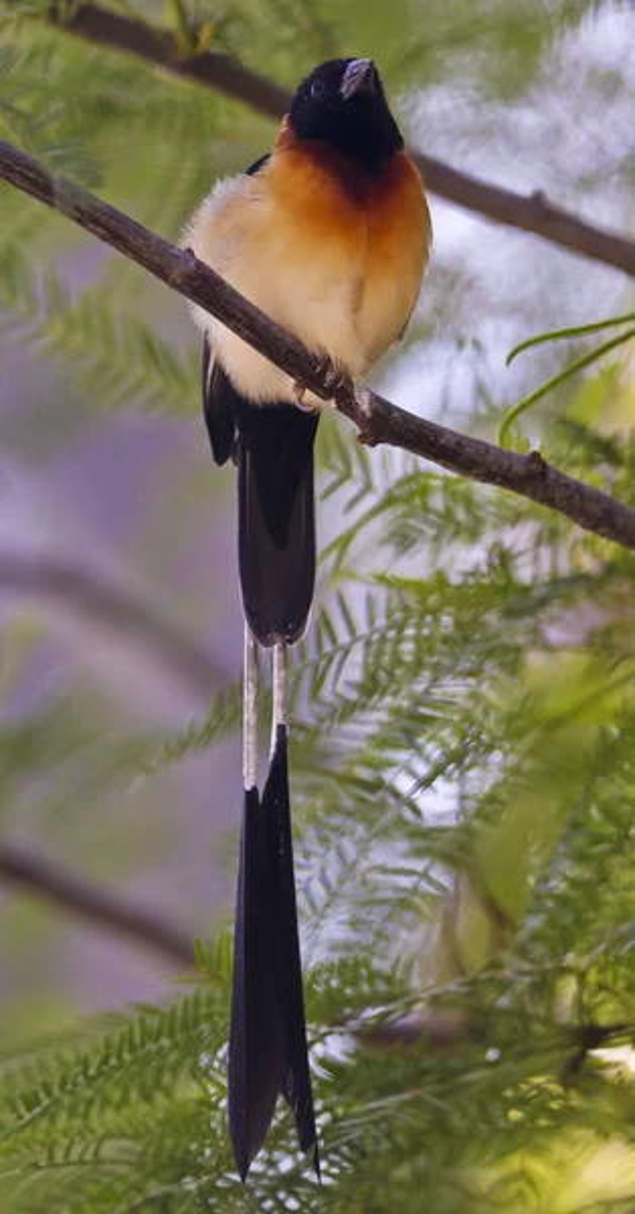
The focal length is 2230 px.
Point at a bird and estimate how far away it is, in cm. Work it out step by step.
Position in the image: (265, 423)
Opposite edges: (241, 1176), (330, 59)
Apparent size = sqrt((330 - 241)^2 + (1176 - 59)^2) = 1121 px
Real size ≈ 28.0 cm
Depth = focal length * real size / apparent size = 2230 * 28.0 / 1121 = 55.7 cm
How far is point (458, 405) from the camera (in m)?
0.541
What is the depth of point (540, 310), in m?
0.594
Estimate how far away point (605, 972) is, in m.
0.448
